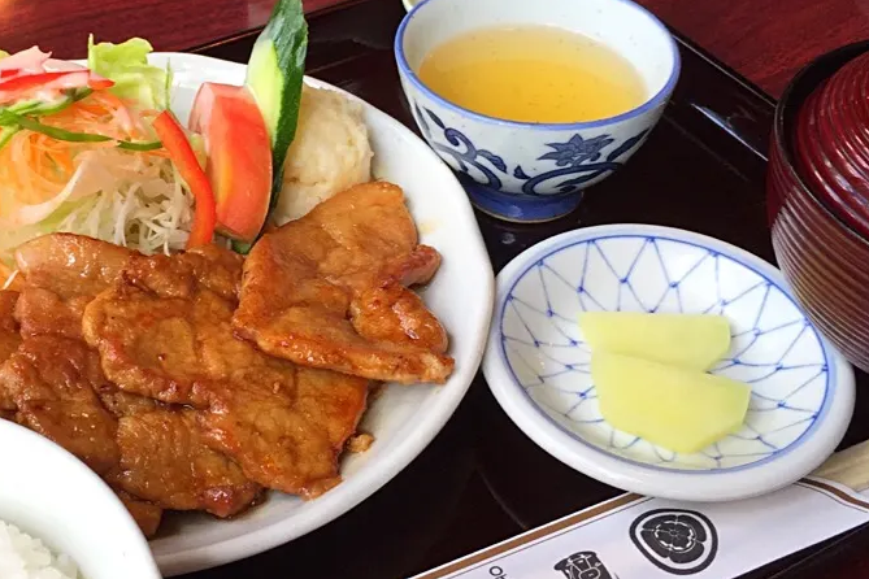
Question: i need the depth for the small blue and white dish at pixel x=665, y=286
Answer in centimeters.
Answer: 57.5cm.

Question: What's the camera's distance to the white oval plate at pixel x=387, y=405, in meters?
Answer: 0.528m.

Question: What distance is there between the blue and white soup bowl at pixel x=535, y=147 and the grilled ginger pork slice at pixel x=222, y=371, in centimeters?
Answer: 13.1cm.

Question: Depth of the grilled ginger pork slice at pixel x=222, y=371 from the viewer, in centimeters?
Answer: 52.4cm.

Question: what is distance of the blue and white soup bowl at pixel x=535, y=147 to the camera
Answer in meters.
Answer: 0.570m.

